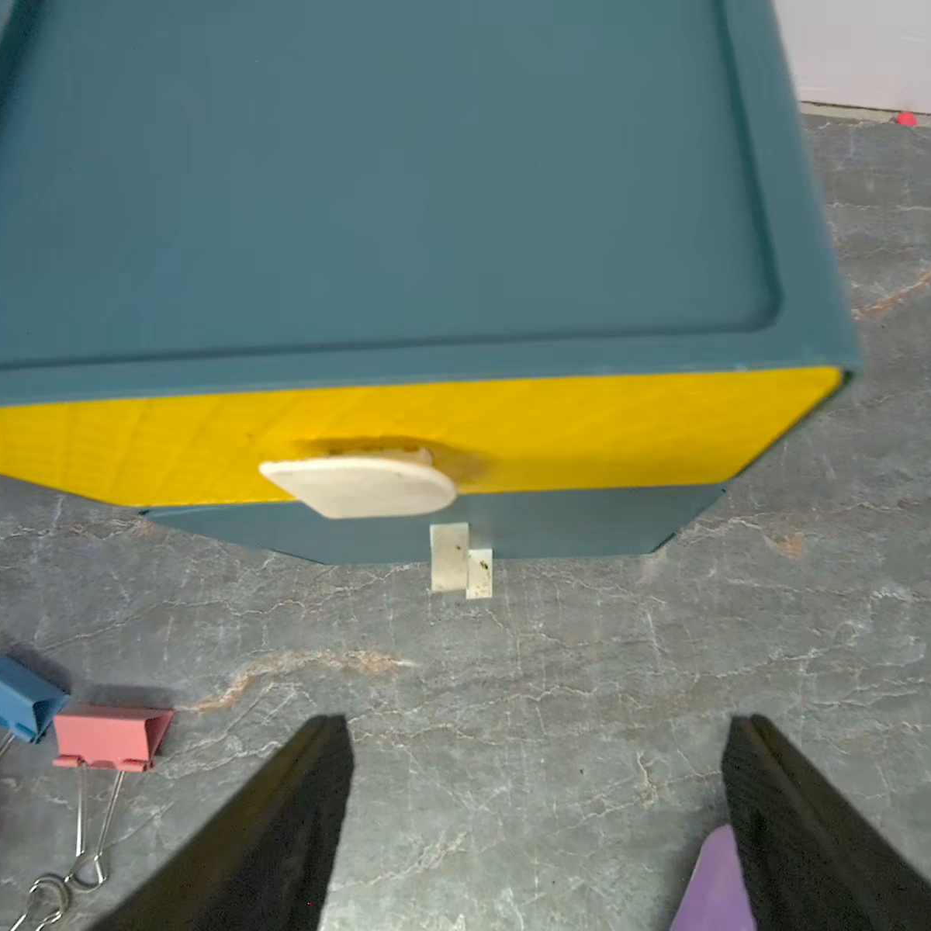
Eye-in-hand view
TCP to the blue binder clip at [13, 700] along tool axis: 0.13 metres.
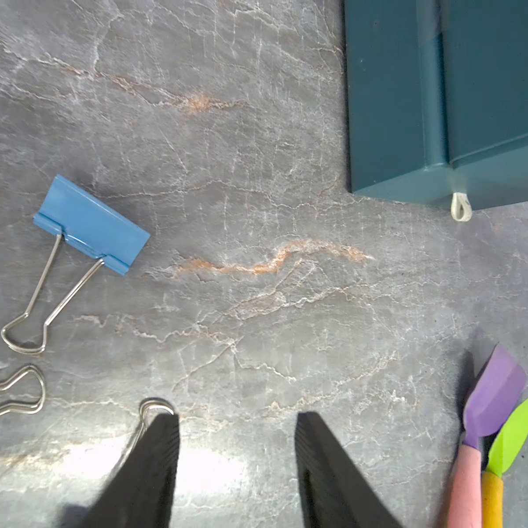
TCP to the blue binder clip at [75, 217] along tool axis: 0.08 metres.
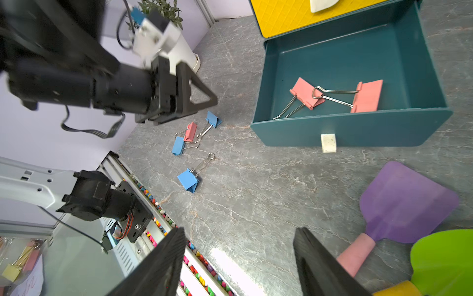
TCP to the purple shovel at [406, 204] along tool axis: 0.10 metres.
